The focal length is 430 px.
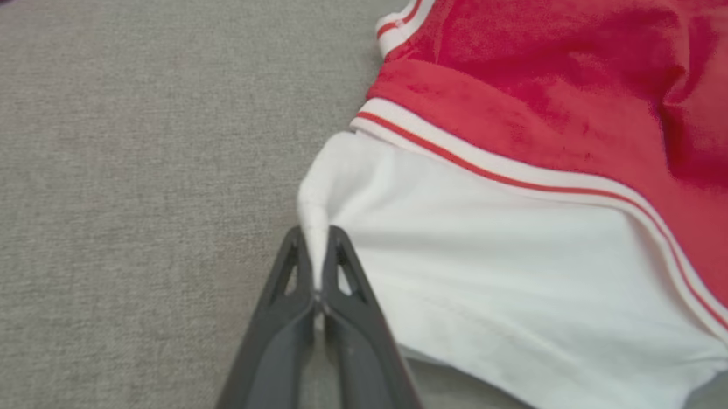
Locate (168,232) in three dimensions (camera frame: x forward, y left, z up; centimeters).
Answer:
(13.8, 6.5, -0.9)

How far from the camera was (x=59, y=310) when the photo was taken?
0.384 feet

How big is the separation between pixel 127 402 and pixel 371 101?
0.454 ft

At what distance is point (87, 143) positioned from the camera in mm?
155

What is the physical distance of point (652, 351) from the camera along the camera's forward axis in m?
0.13

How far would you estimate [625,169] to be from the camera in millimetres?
176

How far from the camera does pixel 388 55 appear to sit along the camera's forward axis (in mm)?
203

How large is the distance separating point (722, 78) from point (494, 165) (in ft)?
0.37

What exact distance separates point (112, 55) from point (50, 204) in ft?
0.30

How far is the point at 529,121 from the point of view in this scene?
0.609 feet

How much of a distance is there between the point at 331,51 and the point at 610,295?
16.3cm

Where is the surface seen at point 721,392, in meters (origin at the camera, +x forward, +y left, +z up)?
(0.144, -0.117, -0.062)

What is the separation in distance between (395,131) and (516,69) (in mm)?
71

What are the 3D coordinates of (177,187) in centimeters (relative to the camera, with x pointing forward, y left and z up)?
(15.0, 6.7, 0.6)

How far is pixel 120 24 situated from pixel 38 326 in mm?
166

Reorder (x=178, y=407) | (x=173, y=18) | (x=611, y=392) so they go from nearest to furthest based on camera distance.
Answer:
(x=178, y=407)
(x=611, y=392)
(x=173, y=18)

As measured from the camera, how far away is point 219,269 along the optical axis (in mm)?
134

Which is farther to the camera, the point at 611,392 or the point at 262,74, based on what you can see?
the point at 262,74

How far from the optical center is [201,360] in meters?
0.12

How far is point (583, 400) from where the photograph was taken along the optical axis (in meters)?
0.13

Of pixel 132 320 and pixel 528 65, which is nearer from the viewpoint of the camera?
pixel 132 320

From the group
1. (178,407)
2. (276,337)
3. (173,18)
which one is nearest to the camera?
(276,337)

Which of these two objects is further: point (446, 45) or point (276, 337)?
point (446, 45)
